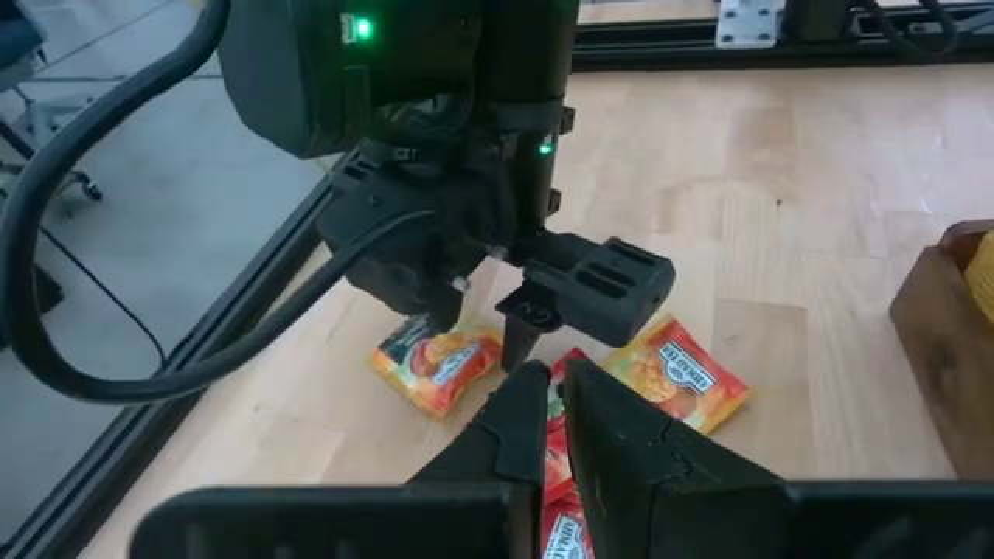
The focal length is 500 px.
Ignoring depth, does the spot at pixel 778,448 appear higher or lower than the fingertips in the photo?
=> lower
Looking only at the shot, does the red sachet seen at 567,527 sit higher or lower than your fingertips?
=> lower
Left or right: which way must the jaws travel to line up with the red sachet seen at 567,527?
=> right
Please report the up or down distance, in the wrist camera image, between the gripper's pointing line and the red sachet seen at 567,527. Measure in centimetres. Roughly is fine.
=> down: 12 centimetres
